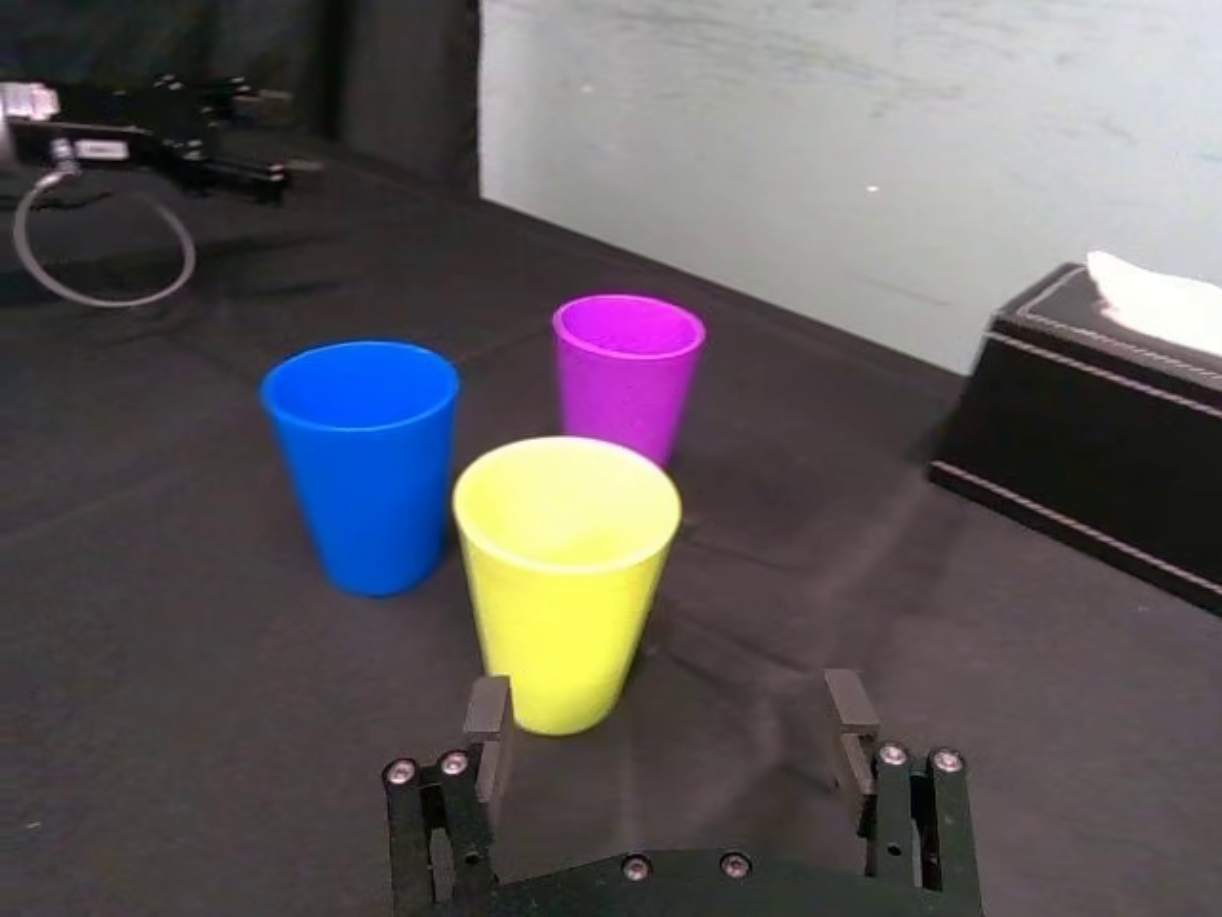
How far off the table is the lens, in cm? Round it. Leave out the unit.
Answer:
21
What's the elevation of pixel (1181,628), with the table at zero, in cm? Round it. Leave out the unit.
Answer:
0
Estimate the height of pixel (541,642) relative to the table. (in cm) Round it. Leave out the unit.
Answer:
5
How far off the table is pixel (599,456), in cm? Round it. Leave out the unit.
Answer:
8
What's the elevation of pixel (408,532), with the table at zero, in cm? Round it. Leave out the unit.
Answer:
3
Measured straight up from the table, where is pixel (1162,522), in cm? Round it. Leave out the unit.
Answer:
3
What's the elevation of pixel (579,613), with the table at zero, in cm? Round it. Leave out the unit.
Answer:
7
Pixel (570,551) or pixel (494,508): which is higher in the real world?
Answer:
pixel (494,508)
